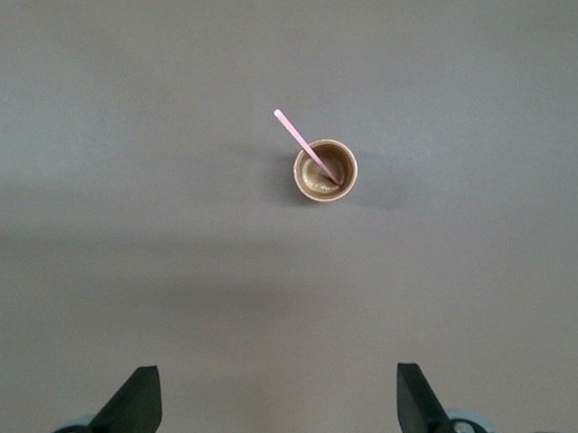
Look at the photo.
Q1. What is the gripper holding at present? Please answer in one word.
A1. Nothing

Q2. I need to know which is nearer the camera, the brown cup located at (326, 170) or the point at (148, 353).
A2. brown cup located at (326, 170)

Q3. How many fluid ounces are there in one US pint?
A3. 16 fluid ounces

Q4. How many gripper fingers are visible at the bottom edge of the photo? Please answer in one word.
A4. Two

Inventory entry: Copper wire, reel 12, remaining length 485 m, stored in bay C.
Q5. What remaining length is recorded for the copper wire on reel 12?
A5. The recorded remaining length is 485 m.

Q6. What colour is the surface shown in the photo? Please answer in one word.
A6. Grey

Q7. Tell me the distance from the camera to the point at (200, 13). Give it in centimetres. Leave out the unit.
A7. 63.9

